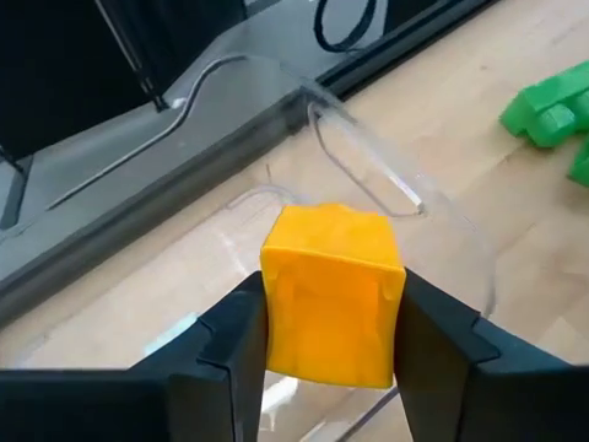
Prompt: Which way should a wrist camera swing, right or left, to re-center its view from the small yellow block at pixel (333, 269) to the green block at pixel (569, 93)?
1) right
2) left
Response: 1)

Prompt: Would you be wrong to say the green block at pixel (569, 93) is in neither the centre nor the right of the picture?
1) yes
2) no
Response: 1)

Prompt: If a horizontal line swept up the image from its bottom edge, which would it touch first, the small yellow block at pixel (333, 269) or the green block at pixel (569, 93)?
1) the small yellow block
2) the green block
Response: 1)

